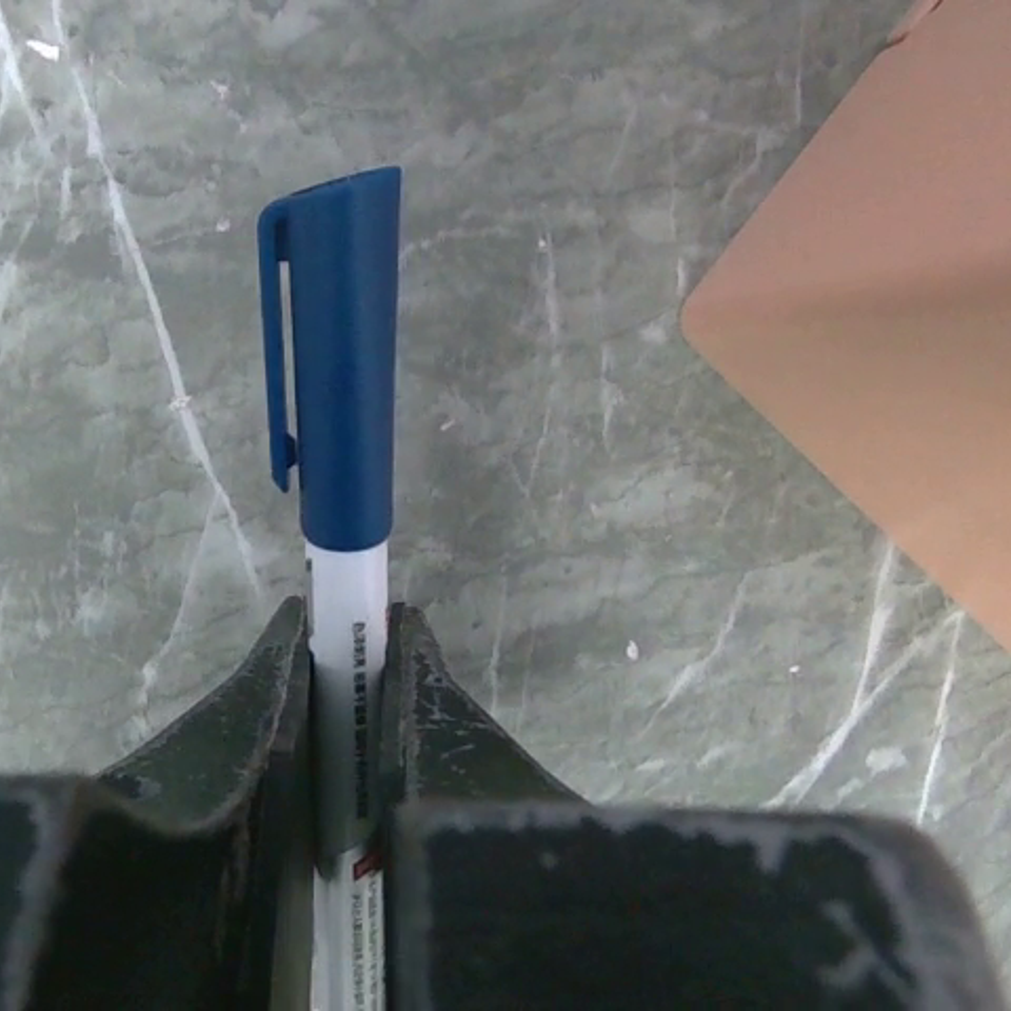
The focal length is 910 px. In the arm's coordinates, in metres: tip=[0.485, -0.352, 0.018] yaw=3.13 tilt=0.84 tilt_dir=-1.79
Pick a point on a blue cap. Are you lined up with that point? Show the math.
Blue cap: at (348, 359)
Where the gripper would land if lowered straight down: (357, 610)
Error right in the image ≈ -0.011 m
Error up in the image ≈ 0.037 m
Image right, in the arm's axes = (cos(yaw), sin(yaw)) = (cos(3.13), sin(3.13)) = (-1.000, 0.012)
Image up, in the arm's axes = (-sin(yaw), cos(yaw)) = (-0.012, -1.000)
Move = error right * image right + error up * image up = -0.011 * (-1.000, 0.012) + 0.037 * (-0.012, -1.000) = (0.011, -0.037) m
Goal = tip + move = (0.485, -0.352) + (0.011, -0.037) = (0.496, -0.389) m
Length of the move = sqrt(0.011^2 + (-0.037)^2) = 0.039 m
Lined up (within 0.02 m)? 0.039 >= 0.02, so no
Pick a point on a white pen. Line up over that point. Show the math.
White pen: at (348, 580)
Where the gripper would land if lowered straight down: (357, 610)
Error right in the image ≈ -0.009 m
Error up in the image ≈ 0.012 m
Image right, in the arm's axes = (cos(yaw), sin(yaw)) = (cos(3.13), sin(3.13)) = (-1.000, 0.012)
Image up, in the arm's axes = (-sin(yaw), cos(yaw)) = (-0.012, -1.000)
Move = error right * image right + error up * image up = -0.009 * (-1.000, 0.012) + 0.012 * (-0.012, -1.000) = (0.009, -0.012) m
Goal = tip + move = (0.485, -0.352) + (0.009, -0.012) = (0.494, -0.364) m
Length of the move = sqrt(0.009^2 + (-0.012)^2) = 0.015 m
Lined up to begin with (within 0.02 m)? 0.015 < 0.02, so yes
